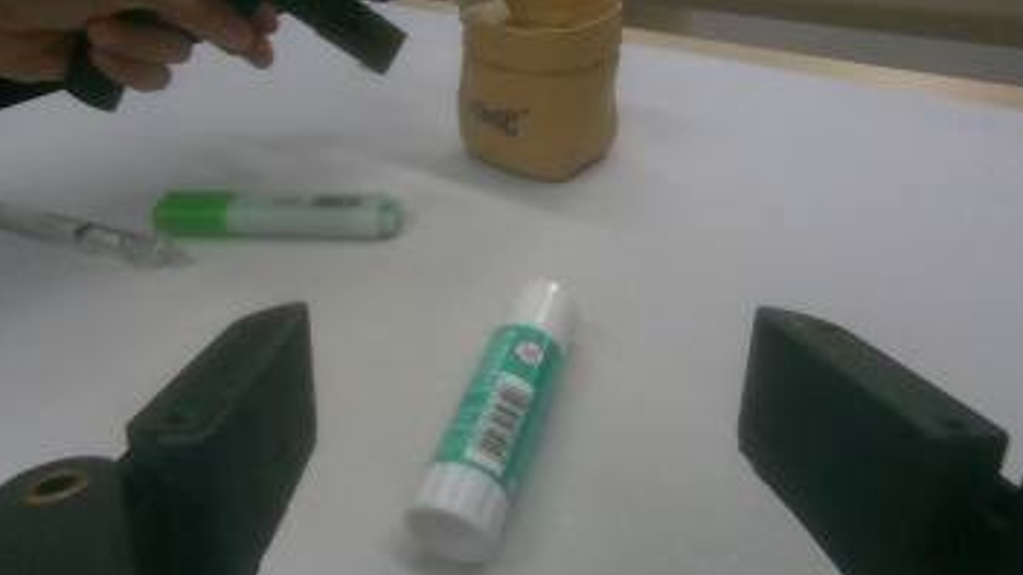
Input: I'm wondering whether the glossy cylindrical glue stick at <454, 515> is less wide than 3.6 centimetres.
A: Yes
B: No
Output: A: Yes
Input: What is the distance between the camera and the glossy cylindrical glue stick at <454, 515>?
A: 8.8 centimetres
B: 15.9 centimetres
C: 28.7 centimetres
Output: B: 15.9 centimetres
